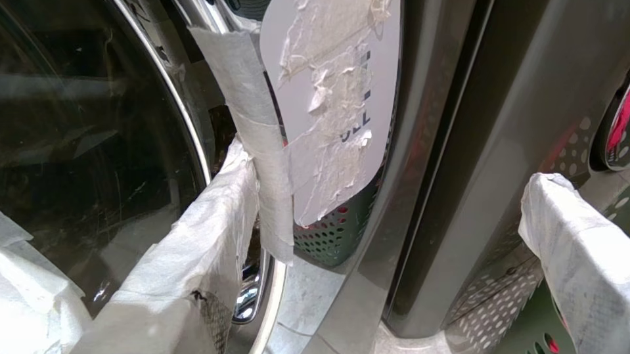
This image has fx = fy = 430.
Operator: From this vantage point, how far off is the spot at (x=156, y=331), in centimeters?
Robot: 7.3
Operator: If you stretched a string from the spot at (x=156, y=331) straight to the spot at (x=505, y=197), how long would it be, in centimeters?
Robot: 32.7
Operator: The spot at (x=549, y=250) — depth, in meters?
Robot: 0.107
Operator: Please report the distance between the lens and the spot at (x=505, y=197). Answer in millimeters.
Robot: 342
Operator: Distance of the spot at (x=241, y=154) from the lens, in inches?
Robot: 5.2
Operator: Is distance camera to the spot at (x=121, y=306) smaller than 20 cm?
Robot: yes
